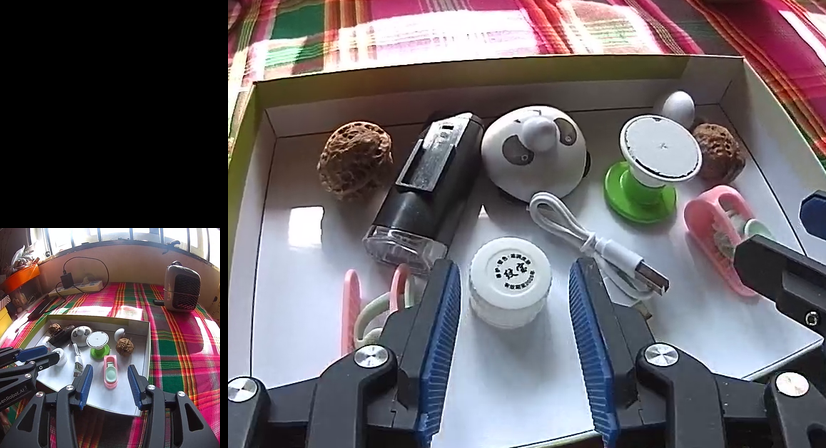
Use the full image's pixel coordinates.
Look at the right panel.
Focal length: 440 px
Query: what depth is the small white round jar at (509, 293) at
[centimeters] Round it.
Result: Looks like 13 cm.
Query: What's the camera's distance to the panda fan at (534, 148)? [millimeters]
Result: I'd estimate 173 mm.
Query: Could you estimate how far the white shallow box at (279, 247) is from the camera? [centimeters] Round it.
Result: Its depth is about 15 cm.
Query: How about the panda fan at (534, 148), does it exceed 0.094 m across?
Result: No
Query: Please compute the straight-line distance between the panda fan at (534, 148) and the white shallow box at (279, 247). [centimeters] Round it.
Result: Roughly 11 cm in a straight line.
